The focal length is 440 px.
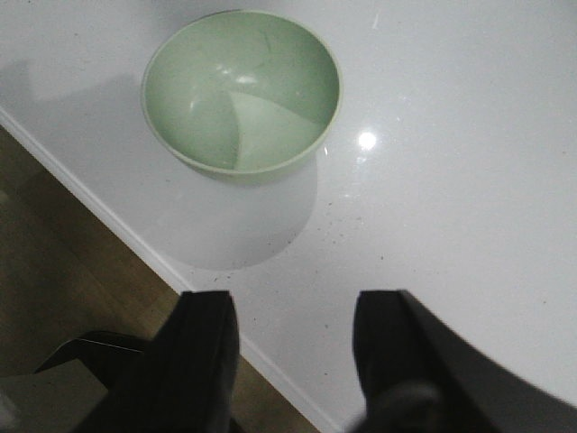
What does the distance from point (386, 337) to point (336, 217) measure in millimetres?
226

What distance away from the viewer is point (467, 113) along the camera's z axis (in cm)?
35.2

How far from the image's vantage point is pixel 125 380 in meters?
0.081

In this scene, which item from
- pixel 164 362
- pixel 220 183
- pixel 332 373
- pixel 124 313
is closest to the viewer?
pixel 164 362

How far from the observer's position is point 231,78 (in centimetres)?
34.1

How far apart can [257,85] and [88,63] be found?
15.8 cm

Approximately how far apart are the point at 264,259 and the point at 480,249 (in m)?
0.149

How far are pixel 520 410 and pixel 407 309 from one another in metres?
0.034

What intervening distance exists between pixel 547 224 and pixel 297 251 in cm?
17.7

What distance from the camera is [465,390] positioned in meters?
0.073

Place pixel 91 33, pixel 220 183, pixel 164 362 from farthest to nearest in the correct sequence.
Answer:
pixel 91 33
pixel 220 183
pixel 164 362

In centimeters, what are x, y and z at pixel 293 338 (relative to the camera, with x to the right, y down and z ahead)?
(0.1, 8.5, 28.4)

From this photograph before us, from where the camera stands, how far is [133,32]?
399 mm

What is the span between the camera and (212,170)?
262 millimetres

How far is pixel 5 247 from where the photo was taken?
107.3cm

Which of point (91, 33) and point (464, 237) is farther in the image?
point (91, 33)

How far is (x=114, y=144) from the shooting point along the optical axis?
0.350m

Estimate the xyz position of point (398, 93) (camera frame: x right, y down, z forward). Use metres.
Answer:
(0.087, -0.093, 0.362)

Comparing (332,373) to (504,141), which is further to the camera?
(504,141)

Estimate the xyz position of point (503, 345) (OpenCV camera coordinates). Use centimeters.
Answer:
(13.3, 8.6, 27.9)

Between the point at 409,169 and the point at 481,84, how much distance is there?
0.102m

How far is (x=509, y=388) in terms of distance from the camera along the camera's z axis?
0.074 meters

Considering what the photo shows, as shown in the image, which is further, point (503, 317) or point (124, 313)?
point (124, 313)
